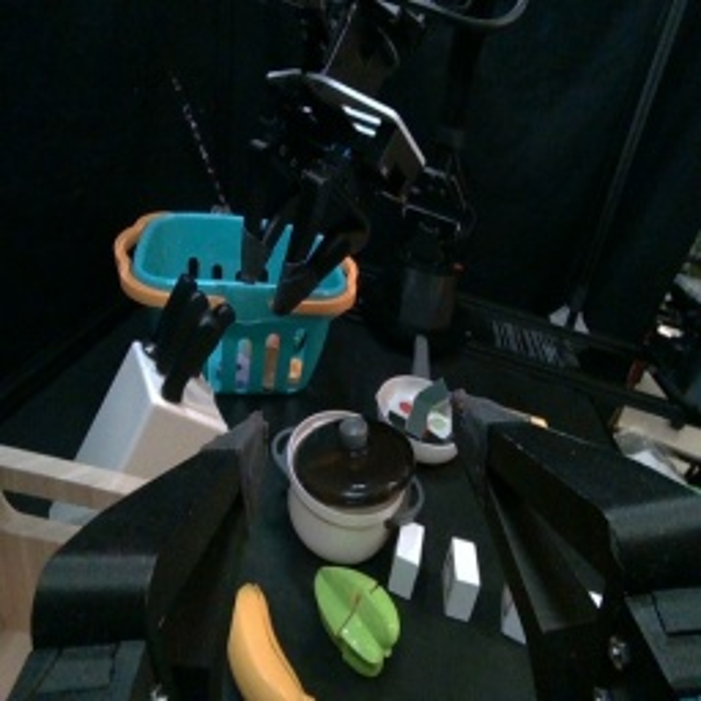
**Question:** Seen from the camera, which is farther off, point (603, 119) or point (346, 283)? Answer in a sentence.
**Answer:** My answer is point (603, 119).

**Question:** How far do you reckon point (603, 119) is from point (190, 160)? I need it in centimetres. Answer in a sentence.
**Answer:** The distance is about 62.1 centimeters.

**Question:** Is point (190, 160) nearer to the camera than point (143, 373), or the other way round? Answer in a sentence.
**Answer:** That would be point (143, 373).

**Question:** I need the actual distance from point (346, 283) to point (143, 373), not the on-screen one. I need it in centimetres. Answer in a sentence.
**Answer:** They're about 22.7 centimeters apart.

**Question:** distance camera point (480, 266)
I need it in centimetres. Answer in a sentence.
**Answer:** It's roughly 73.4 centimeters from the lens.

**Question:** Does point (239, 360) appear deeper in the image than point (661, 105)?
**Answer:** No.

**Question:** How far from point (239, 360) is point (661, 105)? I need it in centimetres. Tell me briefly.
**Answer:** Somewhere around 61.9 centimeters.

